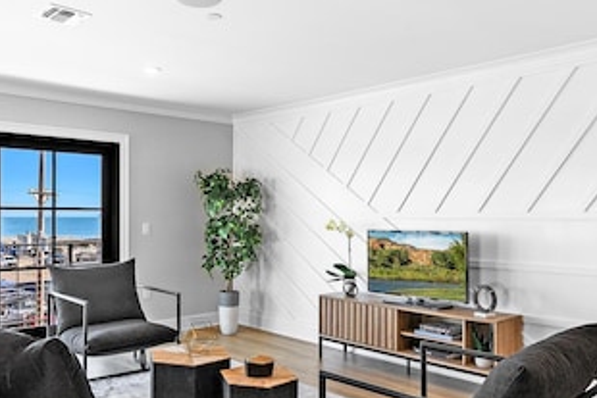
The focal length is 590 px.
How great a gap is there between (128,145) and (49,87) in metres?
0.95

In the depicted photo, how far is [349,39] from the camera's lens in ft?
12.5

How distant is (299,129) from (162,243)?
5.85ft

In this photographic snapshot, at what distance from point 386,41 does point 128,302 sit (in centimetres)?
274

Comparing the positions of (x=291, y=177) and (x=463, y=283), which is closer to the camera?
(x=463, y=283)

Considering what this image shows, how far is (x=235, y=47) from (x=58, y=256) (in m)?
2.70

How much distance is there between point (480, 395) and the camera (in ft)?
6.12

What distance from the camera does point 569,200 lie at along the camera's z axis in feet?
13.4

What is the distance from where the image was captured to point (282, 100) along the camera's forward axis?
5.69 meters

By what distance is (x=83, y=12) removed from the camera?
10.5 ft

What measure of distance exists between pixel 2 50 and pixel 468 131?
3.38 m

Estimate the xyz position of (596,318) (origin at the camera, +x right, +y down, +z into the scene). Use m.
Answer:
(1.87, 0.76, 3.95)

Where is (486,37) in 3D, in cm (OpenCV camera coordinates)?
(114, -100, 381)

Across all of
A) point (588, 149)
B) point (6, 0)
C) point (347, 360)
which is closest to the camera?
point (6, 0)

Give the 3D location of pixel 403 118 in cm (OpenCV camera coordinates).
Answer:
(85, -66, 503)

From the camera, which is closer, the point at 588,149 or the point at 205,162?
the point at 588,149

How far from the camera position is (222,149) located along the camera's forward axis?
6477 mm

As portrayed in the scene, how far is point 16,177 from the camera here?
5005 millimetres

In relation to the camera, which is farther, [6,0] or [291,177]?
[291,177]

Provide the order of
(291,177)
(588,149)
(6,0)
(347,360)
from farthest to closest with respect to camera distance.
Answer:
(291,177), (347,360), (588,149), (6,0)

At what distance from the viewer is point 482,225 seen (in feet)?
14.8

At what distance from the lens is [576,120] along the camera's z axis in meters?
4.04

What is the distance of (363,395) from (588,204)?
1918mm
